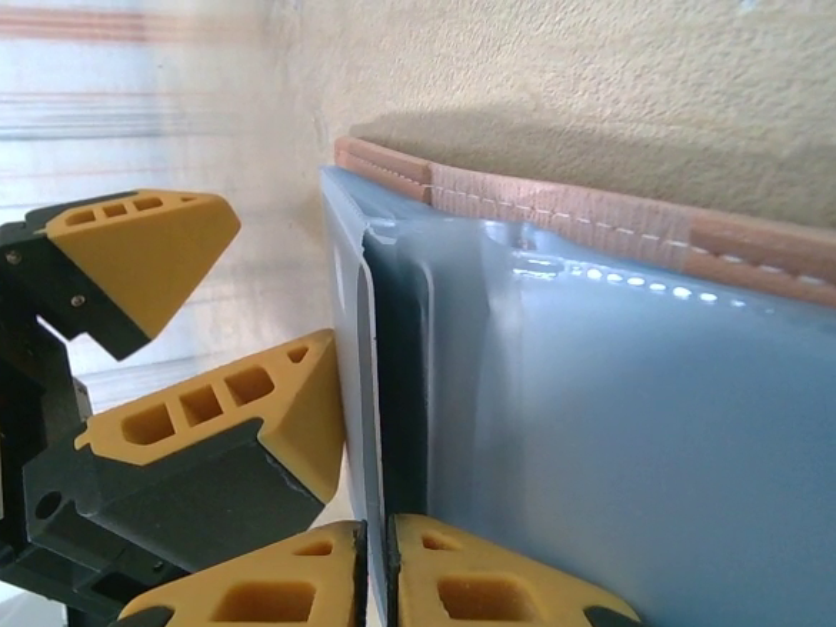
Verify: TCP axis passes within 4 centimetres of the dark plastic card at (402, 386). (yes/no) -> yes
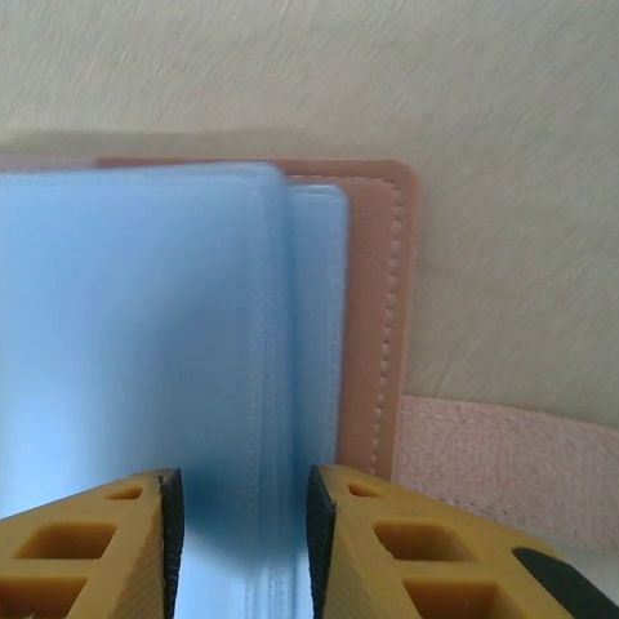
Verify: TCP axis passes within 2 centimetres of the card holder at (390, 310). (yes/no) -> no
